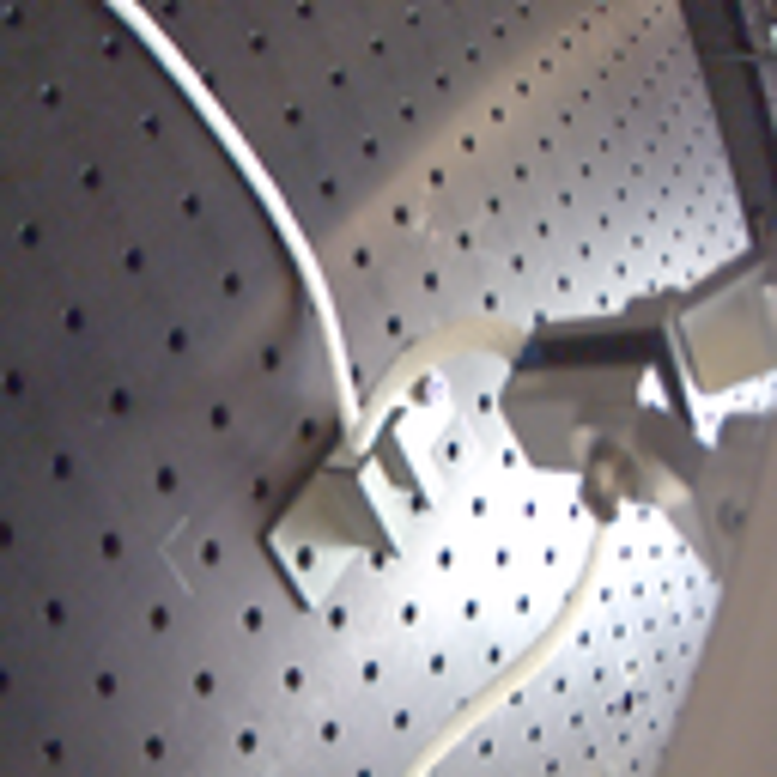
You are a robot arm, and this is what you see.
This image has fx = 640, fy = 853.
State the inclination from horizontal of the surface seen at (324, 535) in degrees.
0 deg.
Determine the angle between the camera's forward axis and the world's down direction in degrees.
36 deg.
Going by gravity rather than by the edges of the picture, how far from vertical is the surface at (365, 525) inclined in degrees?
4 deg.
